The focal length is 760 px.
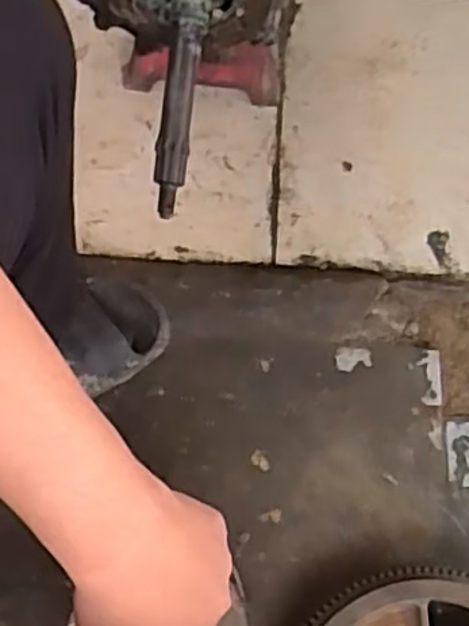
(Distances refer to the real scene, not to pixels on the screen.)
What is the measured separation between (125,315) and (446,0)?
0.564 metres

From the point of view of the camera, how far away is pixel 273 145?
3.068ft

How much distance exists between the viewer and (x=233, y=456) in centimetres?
79.1

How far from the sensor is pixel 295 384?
0.820m

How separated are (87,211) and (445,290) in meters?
0.415

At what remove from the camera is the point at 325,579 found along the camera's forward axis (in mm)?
745

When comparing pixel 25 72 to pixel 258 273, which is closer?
pixel 25 72

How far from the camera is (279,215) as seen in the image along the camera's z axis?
2.968 feet

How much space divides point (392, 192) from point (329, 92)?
0.149 meters

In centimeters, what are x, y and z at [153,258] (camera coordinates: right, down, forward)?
(-9.2, -5.7, 88.1)

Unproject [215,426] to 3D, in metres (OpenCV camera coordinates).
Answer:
(-0.020, 0.122, 0.799)

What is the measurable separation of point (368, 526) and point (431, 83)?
535 mm

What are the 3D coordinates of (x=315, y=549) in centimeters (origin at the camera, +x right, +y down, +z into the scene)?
(8.3, 24.4, 75.7)

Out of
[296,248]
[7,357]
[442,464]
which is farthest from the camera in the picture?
[296,248]

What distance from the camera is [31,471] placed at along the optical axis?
0.333 meters

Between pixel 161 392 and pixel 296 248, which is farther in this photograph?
pixel 296 248

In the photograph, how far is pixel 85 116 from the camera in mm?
936

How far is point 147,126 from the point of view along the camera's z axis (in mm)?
942

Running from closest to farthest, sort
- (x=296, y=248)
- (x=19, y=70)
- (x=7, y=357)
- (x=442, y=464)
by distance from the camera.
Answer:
1. (x=7, y=357)
2. (x=19, y=70)
3. (x=442, y=464)
4. (x=296, y=248)

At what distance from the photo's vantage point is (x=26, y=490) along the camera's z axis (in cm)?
33.7

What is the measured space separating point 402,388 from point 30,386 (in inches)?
21.81

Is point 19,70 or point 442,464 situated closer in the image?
point 19,70

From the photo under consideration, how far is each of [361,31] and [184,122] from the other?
411 mm
